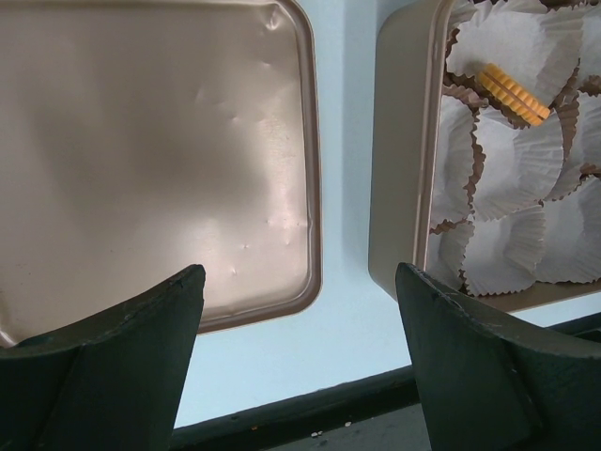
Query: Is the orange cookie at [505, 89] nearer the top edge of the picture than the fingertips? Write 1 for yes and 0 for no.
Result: 1
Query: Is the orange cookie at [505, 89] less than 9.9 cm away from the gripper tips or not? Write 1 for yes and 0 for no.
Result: 0
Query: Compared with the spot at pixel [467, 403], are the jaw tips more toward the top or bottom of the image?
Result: top
